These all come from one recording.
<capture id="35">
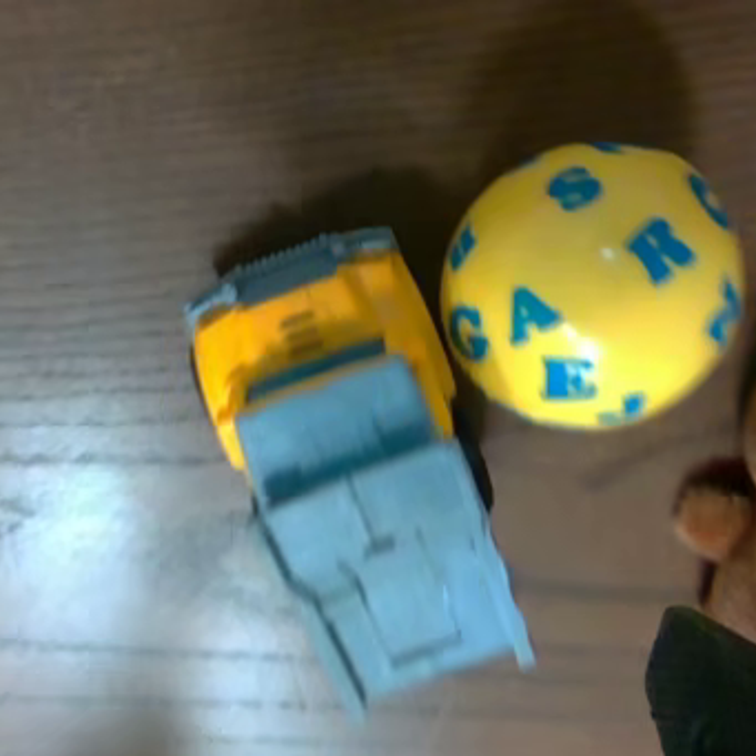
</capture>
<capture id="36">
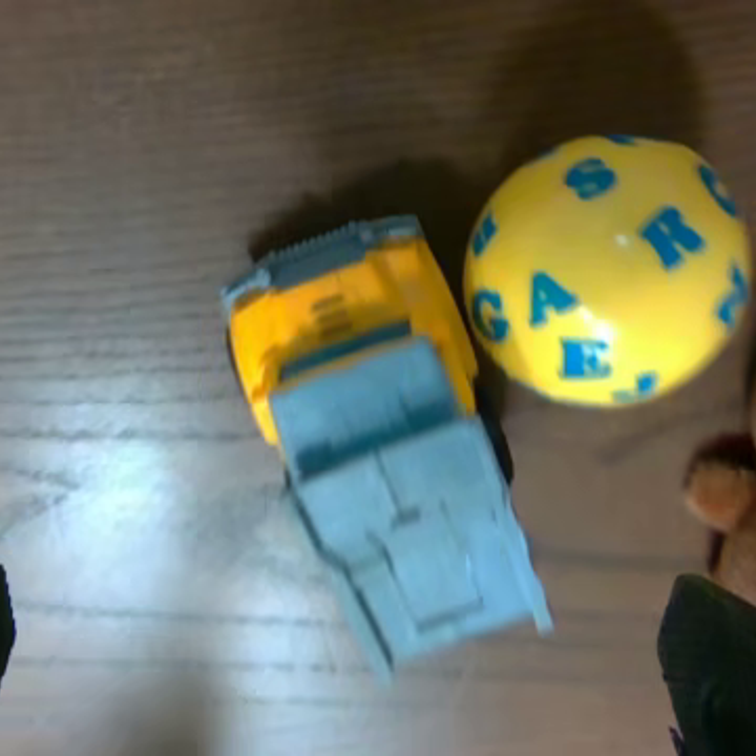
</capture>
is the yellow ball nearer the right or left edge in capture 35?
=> Right.
